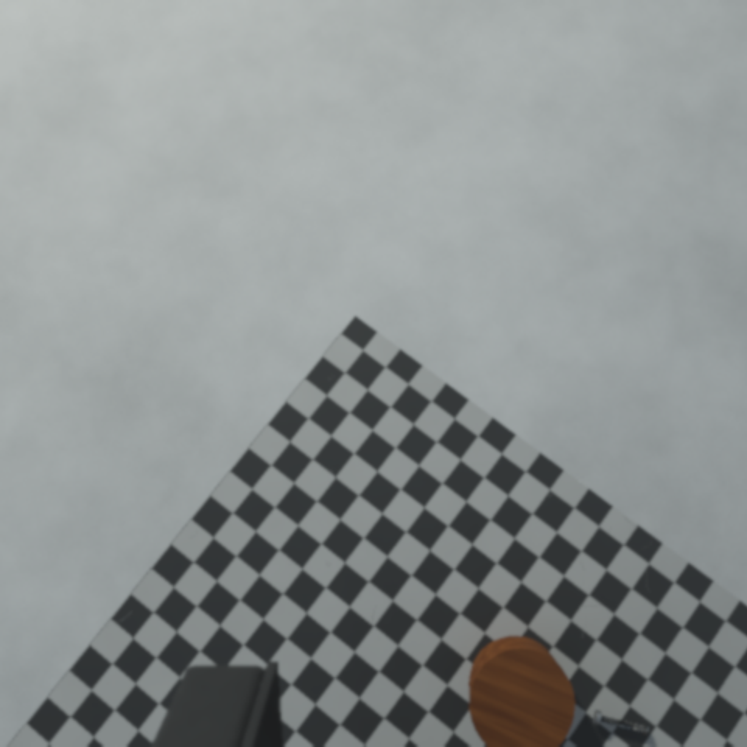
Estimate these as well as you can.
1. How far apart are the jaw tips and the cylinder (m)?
0.180 m
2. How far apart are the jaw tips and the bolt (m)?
0.227 m
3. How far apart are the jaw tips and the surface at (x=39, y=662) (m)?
0.297 m
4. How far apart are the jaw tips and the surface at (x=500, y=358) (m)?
0.247 m
